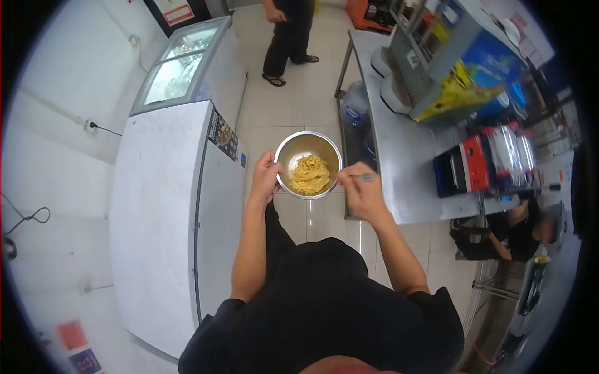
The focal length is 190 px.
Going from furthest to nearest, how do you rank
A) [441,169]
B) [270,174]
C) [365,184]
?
[441,169]
[270,174]
[365,184]

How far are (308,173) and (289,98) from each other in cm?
155.7

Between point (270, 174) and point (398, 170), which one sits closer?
point (270, 174)

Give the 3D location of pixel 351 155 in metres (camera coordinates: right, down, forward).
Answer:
(0.475, -0.283, 1.505)

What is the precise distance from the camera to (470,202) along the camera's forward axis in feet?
2.434

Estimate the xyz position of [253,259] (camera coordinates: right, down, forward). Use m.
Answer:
(-0.096, 0.166, 0.432)

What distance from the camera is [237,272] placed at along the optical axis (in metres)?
0.421

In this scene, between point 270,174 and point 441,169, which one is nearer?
point 270,174

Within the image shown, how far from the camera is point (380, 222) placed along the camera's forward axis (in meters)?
0.358

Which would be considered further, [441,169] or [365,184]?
[441,169]

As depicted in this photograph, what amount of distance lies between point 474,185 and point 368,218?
22.81 inches

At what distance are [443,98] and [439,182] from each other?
41.0cm

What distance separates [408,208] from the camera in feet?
2.472

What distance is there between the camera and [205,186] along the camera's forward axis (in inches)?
34.90

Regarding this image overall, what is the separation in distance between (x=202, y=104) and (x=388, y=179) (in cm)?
94.7

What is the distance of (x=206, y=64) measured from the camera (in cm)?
94.7

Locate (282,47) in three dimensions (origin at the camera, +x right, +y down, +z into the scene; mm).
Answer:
(-103, -1405, 1503)

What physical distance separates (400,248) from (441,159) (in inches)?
27.34

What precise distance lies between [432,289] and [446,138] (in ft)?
6.292

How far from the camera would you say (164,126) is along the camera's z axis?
2.606 feet

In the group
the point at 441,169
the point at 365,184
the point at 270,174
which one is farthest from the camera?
the point at 441,169

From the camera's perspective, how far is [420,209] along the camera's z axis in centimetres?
75.2

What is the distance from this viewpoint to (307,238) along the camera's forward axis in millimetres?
1589
